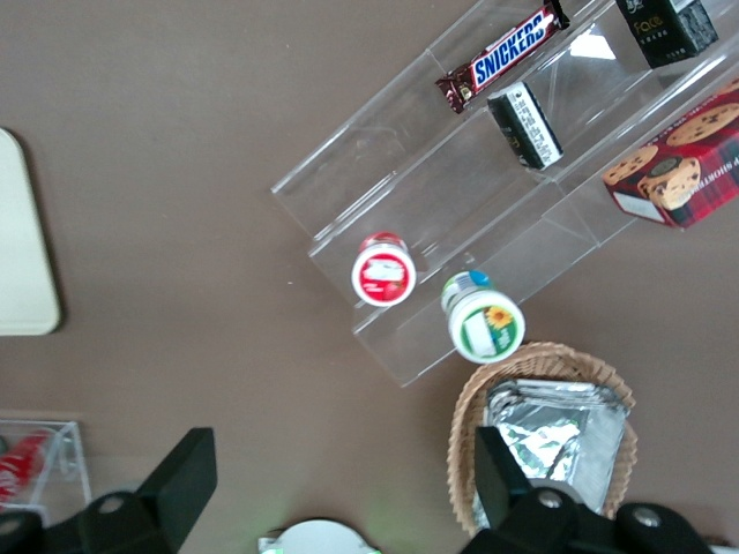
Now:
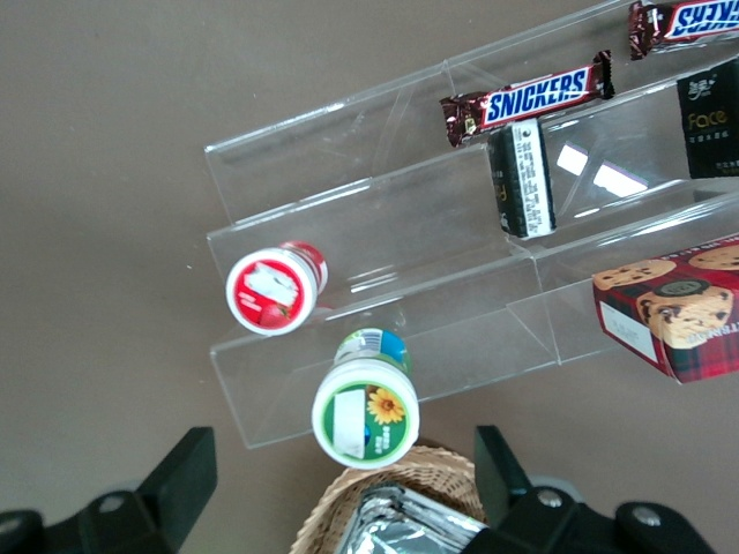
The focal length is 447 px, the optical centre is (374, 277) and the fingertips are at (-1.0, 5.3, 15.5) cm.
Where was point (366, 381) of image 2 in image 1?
[480, 306]
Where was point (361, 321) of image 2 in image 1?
[445, 271]
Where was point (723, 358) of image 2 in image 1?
[706, 203]
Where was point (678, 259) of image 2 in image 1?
[659, 142]
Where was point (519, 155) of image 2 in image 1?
[518, 112]
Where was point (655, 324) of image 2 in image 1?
[654, 199]
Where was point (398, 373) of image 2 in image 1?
[497, 293]
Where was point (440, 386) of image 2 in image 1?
[520, 294]
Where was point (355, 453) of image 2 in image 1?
[489, 353]
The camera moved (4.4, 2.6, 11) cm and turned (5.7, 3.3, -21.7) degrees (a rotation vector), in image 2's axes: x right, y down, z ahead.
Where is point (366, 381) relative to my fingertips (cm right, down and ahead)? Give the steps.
Same point in image 1: (480, 306)
Lens distortion: small
Corrected for the turn = (480, 306) rotated by (-5.7, -3.3, 21.7) degrees = (429, 382)
Disparity in x = 429 - 366 = 63 px
Pixels from centre = 429 - 374 = 55 px
Depth = (focal length × move right - pixels from centre × move ahead) / disparity = (447 × 4.4 - 55 × 11) / 63 = (1966.8 - 605) / 63 = 1361.8 / 63 = 21.6 cm
Right of the camera = (x - centre x) × depth / focal length = (366 - 374) × 21.6 / 447 = -0.4 cm
Down from the camera = (y - centre y) × depth / focal length = (381 - 277) × 21.6 / 447 = 5.0 cm
From the fingertips = (right, down, depth) - fingertips = (-0.4, 5.0, 21.6) - (-1.0, 5.3, 15.5) = (0.6, -0.3, 6.1) cm
Would closing now pinch that exact spot? no
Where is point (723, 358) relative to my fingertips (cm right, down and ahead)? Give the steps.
Same point in image 1: (706, 203)
Lens distortion: small
Corrected for the turn = (706, 203) rotated by (-5.7, -3.3, 21.7) degrees = (664, 367)
Disparity in x = 664 - 723 = -59 px
Pixels from centre = 664 - 374 = 290 px
Depth = (focal length × move right - pixels from centre × move ahead) / disparity = (447 × 4.4 - 290 × 11) / (-59) = (1966.8 - 3190) / (-59) = -1223.2 / (-59) = 20.7 cm
Right of the camera ≈ 16.4 cm
Down from the camera ≈ 3.8 cm
From the fingertips = (right, down, depth) - fingertips = (16.4, 3.8, 20.7) - (-1.0, 5.3, 15.5) = (17.4, -1.5, 5.2) cm
Would closing now pinch that exact spot? no
